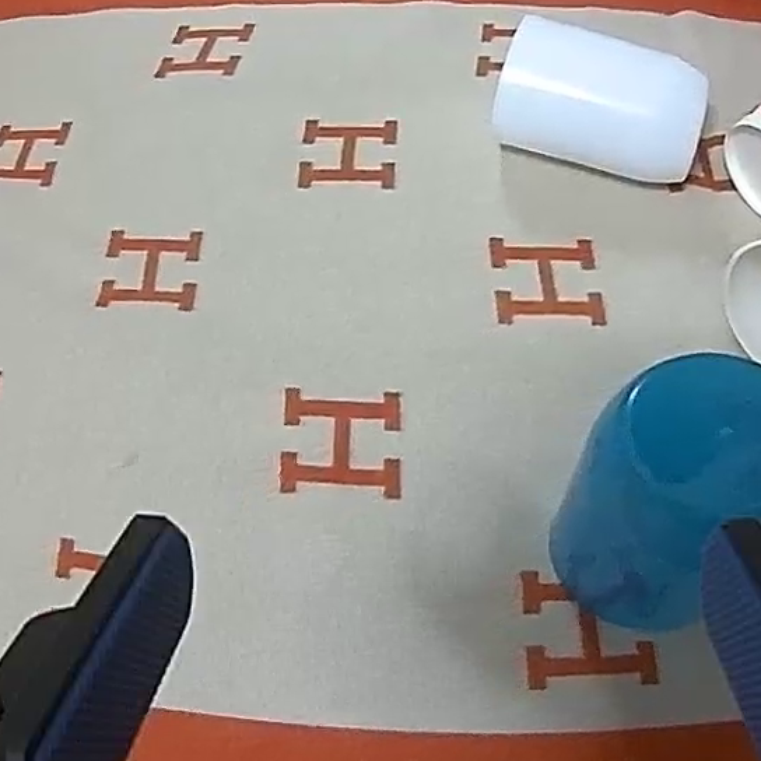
For which would a laser rangefinder at the camera measure a shorter light flight time: the blue cup seen at (709, 439) or the white plastic cup seen at (585, 98)?
the blue cup
To keep a tool well away from the blue cup seen at (709, 439), on which side of the white plastic cup seen at (585, 98) should it wait, right or left in the image?
left
A shout from the camera bounces off each object. Which of the white plastic cup seen at (585, 98) or the blue cup seen at (709, 439) sends its echo back quicker?
the blue cup
Within the frame, could more equal-width items be lined up side by side to the right of the blue cup seen at (709, 439) than to its left?
no
